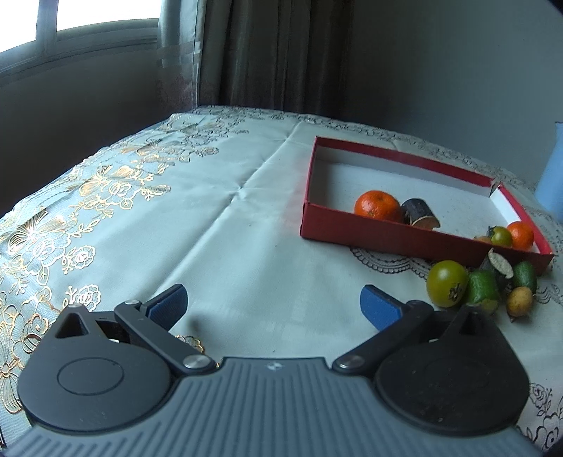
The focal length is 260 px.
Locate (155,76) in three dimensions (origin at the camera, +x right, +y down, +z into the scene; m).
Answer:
(-0.381, -0.470, 0.680)

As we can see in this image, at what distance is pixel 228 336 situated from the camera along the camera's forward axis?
0.466 ft

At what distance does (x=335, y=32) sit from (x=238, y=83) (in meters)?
0.726

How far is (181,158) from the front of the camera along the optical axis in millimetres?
345

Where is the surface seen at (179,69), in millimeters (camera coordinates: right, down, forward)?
(-276, -448, 631)

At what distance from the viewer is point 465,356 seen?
2.01 inches

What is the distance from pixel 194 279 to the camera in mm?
176

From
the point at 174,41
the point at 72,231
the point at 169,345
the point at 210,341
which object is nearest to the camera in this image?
the point at 169,345

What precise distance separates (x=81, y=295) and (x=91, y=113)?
0.706 metres

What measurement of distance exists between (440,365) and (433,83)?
4.219 ft

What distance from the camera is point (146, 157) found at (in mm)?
345

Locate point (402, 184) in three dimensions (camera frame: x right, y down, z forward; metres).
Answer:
(0.176, -0.054, 0.328)

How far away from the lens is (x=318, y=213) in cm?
20.5

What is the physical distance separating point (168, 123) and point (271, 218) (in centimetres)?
41.2

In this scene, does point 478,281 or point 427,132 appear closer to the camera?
point 478,281

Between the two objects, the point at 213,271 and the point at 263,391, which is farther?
the point at 213,271

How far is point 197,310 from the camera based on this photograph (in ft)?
0.510

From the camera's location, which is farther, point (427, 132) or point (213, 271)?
point (427, 132)

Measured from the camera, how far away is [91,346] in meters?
0.057

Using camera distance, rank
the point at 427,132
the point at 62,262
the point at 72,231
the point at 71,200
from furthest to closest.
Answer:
the point at 427,132 > the point at 71,200 > the point at 72,231 > the point at 62,262

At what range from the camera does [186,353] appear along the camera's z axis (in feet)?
0.214

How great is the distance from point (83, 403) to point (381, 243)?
0.220m

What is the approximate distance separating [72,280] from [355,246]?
235mm
